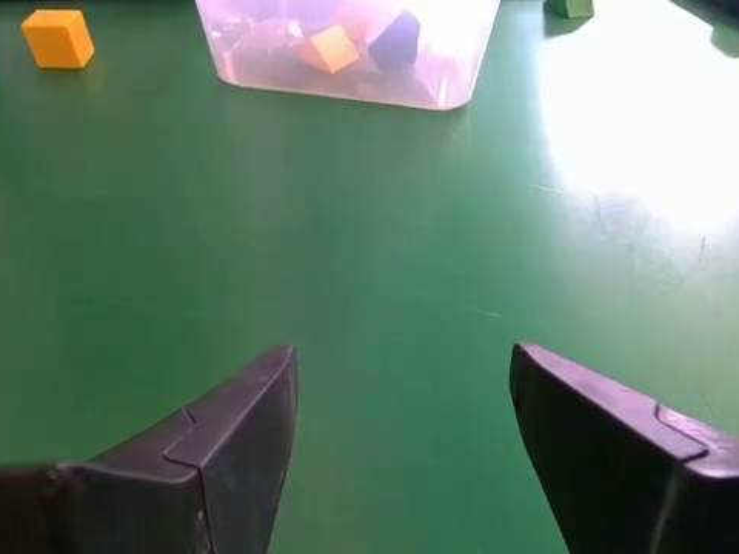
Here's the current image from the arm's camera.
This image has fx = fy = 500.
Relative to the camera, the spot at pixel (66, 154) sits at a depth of 28.6 centimetres.
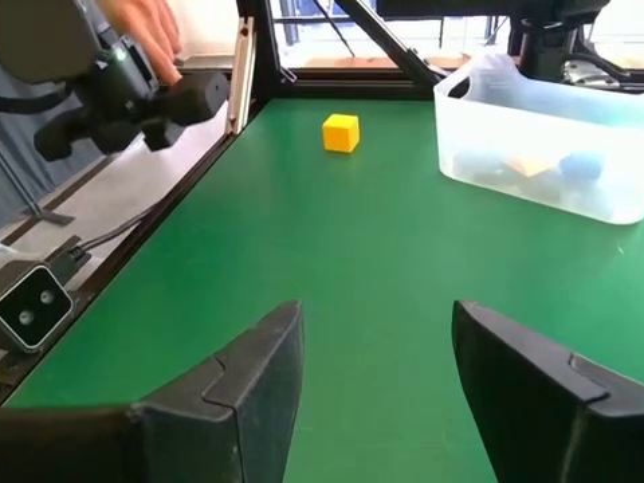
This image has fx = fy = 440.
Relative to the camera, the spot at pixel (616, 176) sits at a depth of 31.6 centimetres.
